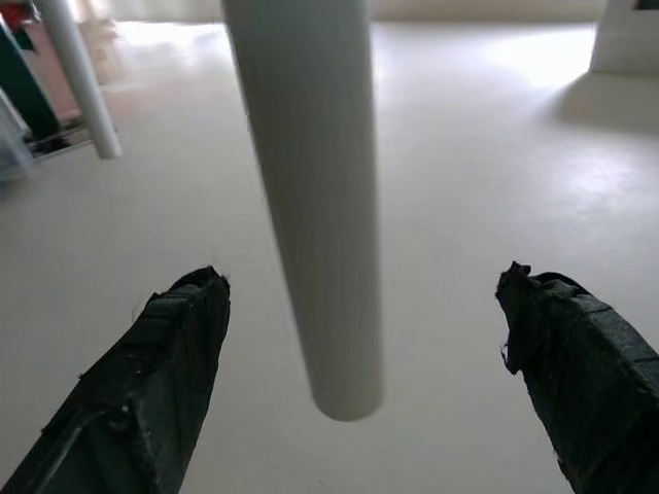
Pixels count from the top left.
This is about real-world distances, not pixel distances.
The direct distance between pixel (590, 184) and pixel (143, 403) works out to 12.2 inches.
The camera sees pixel (99, 388) at a depth of 2.4 inches.
The photo places pixel (581, 437) at a depth of 2.8 inches.
Pixel (627, 357) appears at a camera distance of 2.5 inches.
Measured from the camera, the closer of pixel (143, 403) and pixel (204, 332) is pixel (143, 403).
The distance from the camera to pixel (590, 184) is 11.2 inches.
Looking through the camera, pixel (205, 293) is about 3.4 inches away.
